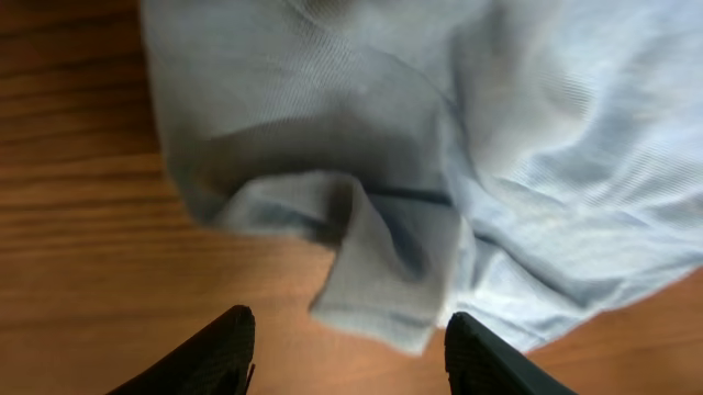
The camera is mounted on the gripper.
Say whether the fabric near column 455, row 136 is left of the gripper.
no
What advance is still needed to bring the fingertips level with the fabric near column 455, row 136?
Close to 2.8 cm.
